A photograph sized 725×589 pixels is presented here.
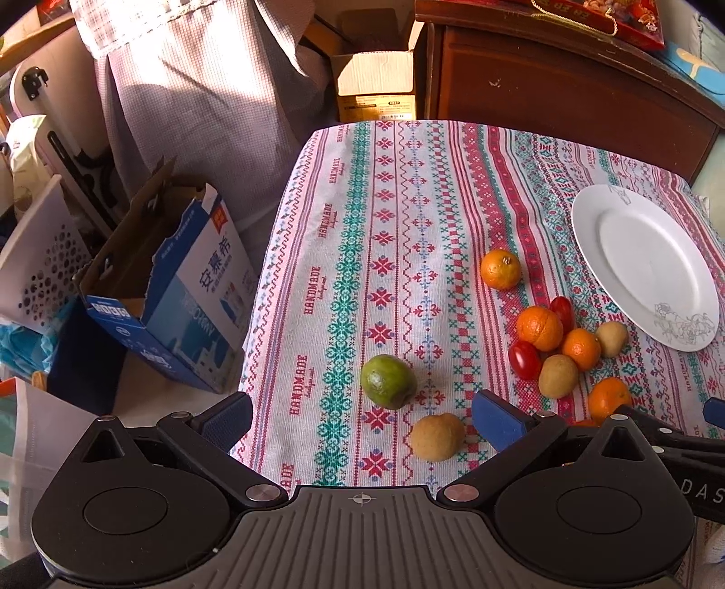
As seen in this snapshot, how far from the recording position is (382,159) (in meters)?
0.328

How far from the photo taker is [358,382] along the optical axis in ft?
0.679

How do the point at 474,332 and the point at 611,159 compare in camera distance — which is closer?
the point at 474,332

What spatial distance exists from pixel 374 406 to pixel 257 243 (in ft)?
1.568

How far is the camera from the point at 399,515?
5.4cm

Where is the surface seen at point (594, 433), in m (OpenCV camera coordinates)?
(0.067, 0.035, 0.077)

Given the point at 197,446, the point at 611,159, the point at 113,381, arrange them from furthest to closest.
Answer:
the point at 113,381, the point at 611,159, the point at 197,446

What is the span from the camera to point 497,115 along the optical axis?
13.42 inches

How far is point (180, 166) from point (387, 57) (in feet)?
1.165

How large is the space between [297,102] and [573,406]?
1.692ft

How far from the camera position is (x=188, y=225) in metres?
0.384

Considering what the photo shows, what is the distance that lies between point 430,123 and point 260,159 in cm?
27.3

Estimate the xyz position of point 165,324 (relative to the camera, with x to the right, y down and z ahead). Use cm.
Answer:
(-25.5, 1.4, 38.1)

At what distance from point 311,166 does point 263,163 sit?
0.200 metres

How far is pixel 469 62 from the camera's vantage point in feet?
0.949

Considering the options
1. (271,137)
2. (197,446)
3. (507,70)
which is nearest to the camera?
(197,446)

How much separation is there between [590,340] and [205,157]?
20.89 inches

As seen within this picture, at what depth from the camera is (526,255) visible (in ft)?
0.836

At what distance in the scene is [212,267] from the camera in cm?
47.0

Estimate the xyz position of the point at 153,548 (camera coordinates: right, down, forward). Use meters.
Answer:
(-0.036, 0.040, 0.038)

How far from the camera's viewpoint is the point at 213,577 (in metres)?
0.036

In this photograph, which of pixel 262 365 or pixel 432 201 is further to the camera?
pixel 432 201

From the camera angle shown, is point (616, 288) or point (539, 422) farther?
point (616, 288)
